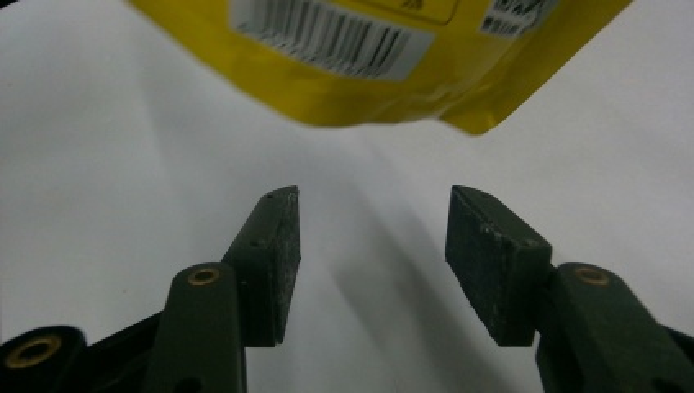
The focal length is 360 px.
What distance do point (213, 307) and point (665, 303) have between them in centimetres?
12.3

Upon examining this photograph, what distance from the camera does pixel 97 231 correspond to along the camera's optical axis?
0.489 feet

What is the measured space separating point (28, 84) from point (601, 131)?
0.297m

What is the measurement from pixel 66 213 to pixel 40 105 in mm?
86

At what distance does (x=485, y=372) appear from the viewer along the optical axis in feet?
0.331

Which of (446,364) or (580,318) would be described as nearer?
(580,318)

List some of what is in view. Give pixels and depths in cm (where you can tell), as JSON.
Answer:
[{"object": "white sheet", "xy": [123, 164], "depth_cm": 16.5}, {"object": "pouch", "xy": [360, 66]}]

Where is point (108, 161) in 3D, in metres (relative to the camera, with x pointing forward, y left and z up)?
(0.168, 0.113, 0.017)

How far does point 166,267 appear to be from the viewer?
5.32 inches

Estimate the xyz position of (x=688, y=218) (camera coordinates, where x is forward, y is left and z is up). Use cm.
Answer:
(11.3, -10.9, -0.7)

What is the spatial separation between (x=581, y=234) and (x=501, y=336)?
0.065m

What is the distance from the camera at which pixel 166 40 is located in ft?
0.683

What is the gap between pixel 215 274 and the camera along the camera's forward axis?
0.224 feet

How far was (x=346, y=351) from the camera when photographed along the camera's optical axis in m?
0.110

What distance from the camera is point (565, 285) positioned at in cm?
6.2

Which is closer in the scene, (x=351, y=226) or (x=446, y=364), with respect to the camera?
(x=446, y=364)

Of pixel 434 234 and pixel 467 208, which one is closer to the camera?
pixel 467 208

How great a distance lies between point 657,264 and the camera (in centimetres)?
10.8
